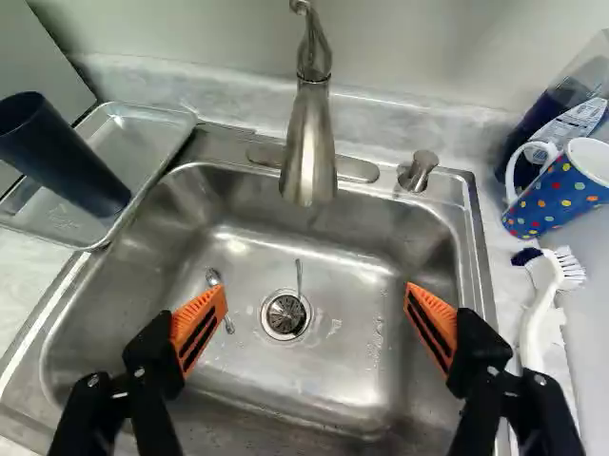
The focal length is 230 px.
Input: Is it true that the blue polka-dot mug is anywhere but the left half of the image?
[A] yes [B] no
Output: [A]
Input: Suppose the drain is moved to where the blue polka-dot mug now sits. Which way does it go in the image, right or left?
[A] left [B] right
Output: [B]
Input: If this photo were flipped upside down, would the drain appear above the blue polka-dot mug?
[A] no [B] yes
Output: [B]
